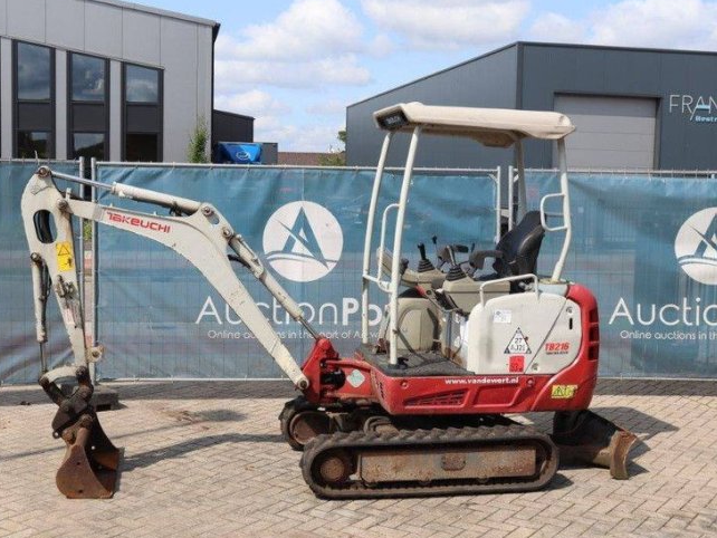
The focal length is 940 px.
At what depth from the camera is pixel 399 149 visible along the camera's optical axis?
3407cm

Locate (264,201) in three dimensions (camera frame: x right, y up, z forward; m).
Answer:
(-0.94, 0.67, 9.32)

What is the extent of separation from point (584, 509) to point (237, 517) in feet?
7.69

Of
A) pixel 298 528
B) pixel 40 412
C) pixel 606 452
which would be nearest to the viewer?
pixel 298 528

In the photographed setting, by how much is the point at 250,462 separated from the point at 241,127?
3902cm

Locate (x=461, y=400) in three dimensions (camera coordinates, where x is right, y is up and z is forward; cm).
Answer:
(73, -93, 671)

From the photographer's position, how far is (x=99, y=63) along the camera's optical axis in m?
31.8

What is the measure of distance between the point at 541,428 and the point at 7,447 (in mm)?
4615

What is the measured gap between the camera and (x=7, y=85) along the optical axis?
3132cm

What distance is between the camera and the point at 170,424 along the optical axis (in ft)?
27.8

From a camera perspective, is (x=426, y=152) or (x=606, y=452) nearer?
(x=606, y=452)

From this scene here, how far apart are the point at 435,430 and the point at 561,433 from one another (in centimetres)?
142

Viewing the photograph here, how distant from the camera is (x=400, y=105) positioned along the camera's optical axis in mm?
6965

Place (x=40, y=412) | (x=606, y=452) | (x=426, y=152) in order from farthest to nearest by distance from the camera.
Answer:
(x=426, y=152) > (x=40, y=412) > (x=606, y=452)

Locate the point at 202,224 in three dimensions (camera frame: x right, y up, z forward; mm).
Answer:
(-1157, 328, 6960)

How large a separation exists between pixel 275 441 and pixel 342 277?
6.82 ft

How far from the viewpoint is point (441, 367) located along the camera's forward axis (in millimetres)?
6837

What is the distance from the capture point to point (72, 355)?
369 inches

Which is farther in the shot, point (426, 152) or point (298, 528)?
point (426, 152)

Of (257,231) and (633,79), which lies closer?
(257,231)

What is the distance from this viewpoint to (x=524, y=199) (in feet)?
26.4

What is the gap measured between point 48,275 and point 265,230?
282cm

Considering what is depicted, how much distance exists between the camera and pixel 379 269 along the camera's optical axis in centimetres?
688
